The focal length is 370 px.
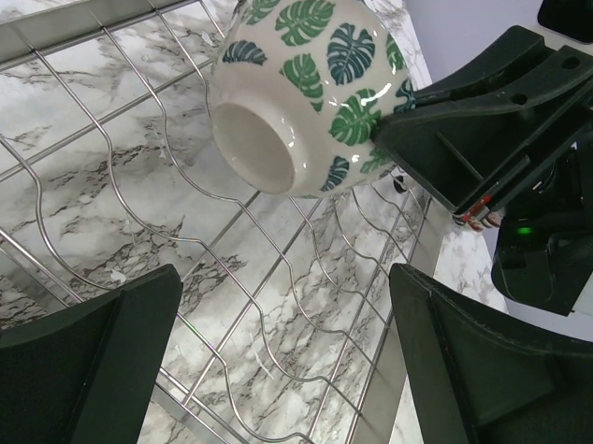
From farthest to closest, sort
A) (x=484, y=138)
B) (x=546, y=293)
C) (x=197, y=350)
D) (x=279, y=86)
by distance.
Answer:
(x=546, y=293) → (x=197, y=350) → (x=484, y=138) → (x=279, y=86)

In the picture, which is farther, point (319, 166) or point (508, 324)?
point (319, 166)

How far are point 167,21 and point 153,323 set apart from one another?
245 mm

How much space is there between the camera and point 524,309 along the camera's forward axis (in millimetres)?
709

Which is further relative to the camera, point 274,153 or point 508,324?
point 274,153

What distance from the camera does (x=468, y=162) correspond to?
0.197 metres

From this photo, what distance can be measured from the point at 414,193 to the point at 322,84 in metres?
0.392

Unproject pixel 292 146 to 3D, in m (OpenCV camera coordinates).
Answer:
(-0.002, -0.034, 0.164)

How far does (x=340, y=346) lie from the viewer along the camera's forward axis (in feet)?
1.078

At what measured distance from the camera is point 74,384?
0.264 ft

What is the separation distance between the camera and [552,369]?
0.180ft

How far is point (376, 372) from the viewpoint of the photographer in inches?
13.77

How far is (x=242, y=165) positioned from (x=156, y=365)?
0.350 ft

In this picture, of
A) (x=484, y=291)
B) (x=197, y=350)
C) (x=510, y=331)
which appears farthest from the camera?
(x=484, y=291)

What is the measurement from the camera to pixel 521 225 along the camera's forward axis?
0.287 meters

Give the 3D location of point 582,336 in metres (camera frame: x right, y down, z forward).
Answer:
(0.530, 0.212, 0.664)

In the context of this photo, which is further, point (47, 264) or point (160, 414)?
point (160, 414)

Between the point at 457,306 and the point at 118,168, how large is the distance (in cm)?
20.5

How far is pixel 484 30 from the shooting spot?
0.644 metres

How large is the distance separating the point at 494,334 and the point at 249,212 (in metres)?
0.223

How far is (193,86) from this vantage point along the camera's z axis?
0.913ft

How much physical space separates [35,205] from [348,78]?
0.168m

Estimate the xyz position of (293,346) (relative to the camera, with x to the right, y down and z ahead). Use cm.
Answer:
(-0.3, 9.8, 28.8)
